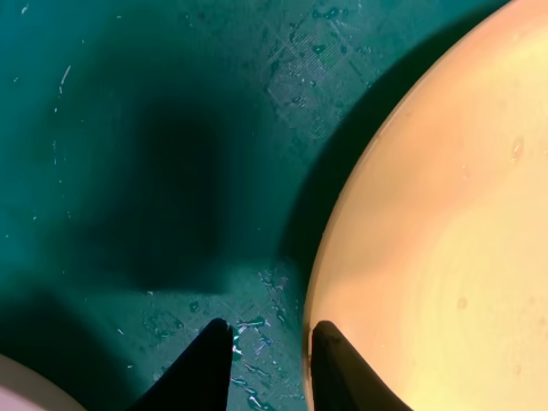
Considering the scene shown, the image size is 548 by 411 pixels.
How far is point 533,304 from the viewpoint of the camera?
12.3 cm

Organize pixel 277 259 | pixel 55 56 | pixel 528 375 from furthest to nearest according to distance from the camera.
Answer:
pixel 528 375, pixel 277 259, pixel 55 56

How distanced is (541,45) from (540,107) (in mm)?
17

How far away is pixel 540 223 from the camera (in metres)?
0.12

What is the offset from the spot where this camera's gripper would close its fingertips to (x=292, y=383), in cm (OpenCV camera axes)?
(0.7, 2.4, 2.5)

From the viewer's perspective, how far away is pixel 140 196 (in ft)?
0.33

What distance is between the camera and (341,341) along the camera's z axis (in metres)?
0.08

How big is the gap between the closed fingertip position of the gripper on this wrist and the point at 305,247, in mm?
28

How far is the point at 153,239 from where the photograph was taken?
0.335 ft

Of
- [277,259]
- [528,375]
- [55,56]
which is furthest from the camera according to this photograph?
[528,375]

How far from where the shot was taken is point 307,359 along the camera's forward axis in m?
0.12

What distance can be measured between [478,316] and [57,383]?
0.13 metres

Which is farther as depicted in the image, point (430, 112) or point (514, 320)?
point (514, 320)

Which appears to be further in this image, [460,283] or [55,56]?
[460,283]

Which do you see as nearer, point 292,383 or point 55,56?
point 55,56

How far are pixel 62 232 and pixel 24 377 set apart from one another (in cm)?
4.2

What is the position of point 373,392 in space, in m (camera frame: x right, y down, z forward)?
(0.016, 0.030, 0.060)

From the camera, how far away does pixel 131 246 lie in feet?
0.33

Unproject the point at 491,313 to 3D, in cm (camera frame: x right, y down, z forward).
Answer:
(7.2, 3.6, 12.2)

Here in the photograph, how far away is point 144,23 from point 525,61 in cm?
10.2

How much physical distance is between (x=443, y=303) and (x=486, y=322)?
0.02 metres

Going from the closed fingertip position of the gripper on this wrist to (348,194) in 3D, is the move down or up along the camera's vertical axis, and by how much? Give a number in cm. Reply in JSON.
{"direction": "up", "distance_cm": 3.7}

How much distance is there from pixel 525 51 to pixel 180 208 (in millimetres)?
104

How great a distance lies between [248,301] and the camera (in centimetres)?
11.1

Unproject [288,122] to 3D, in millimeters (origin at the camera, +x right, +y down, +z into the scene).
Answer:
(4, -22, 100)

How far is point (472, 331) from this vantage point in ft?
0.40

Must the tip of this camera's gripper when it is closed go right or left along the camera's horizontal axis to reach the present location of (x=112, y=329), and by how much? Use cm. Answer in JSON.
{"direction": "left", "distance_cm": 4.6}
